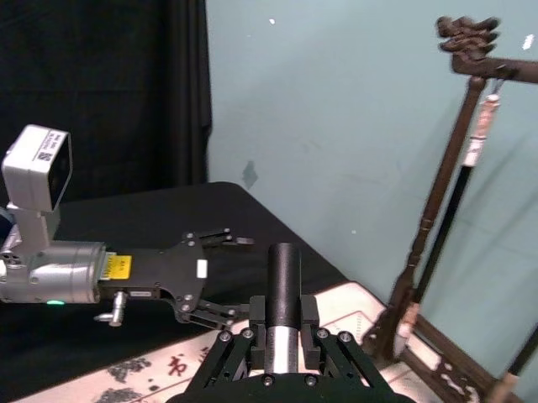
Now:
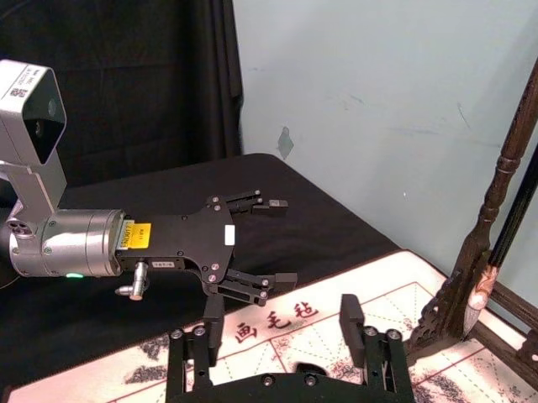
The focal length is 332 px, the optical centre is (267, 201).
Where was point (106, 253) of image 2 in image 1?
[90, 283]
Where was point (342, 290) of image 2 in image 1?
hidden
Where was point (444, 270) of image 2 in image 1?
[383, 300]
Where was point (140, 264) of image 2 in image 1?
[120, 293]
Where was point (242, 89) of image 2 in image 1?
[212, 120]
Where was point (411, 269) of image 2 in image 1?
[356, 299]
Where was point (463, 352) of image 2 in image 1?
[394, 373]
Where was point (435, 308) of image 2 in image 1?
[373, 335]
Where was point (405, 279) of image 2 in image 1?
[351, 308]
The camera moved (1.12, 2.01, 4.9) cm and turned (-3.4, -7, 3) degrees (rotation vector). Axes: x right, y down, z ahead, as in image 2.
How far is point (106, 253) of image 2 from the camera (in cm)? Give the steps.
Same point in image 1: (90, 283)
Lens distortion: small
Corrected for the turn = (90, 283) rotated by (3.4, 7, -3) degrees = (145, 266)
Shift in x = 145 - 106 = 39 px
Pixels from centre = 145 - 267 = -122 px
Depth = (focal length · move right - pixels from centre · move ahead) / shift = (332 · 1.12 - (-122) · 4.9) / 39 = (371.84 - (-597.8)) / 39 = 969.64 / 39 = 24.9 cm
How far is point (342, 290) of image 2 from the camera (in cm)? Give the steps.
Same point in image 1: hidden, so can't triangulate
Depth ≈ 40.5 cm
